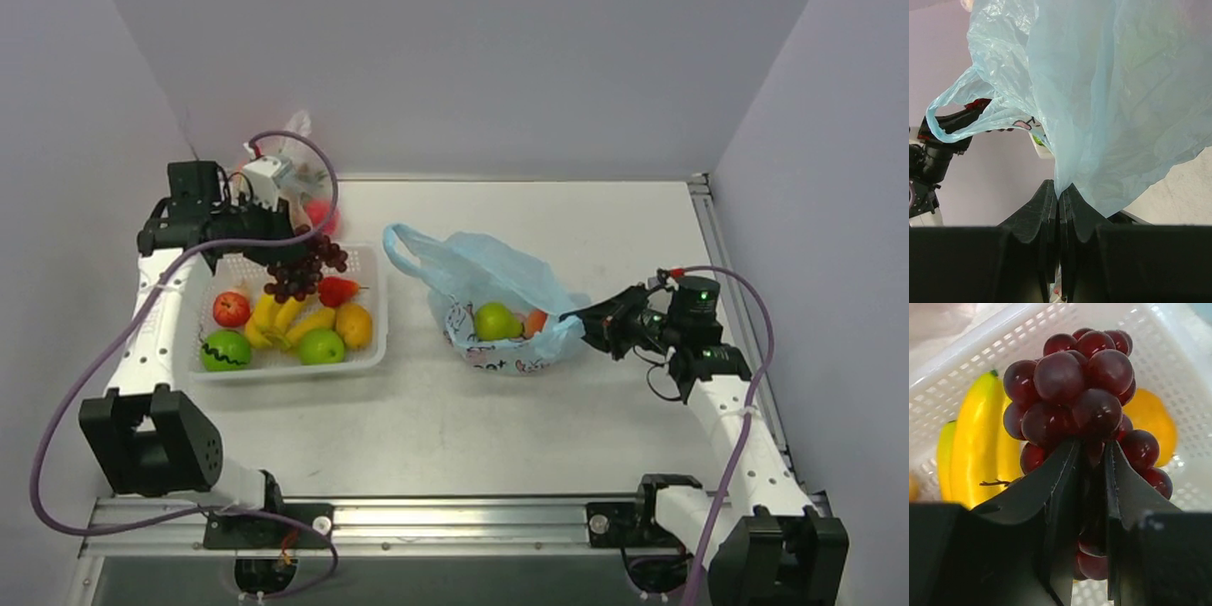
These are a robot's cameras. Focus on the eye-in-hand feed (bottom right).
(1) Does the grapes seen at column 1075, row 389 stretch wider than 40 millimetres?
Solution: no
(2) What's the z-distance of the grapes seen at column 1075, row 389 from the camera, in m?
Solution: 0.137
